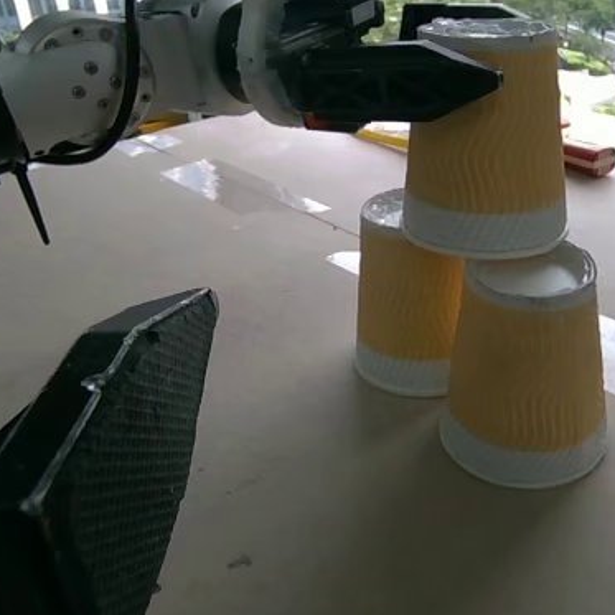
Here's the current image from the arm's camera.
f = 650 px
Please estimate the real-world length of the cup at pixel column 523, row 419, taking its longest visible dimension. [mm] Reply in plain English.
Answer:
The estimated length of the cup at pixel column 523, row 419 is 91 mm.
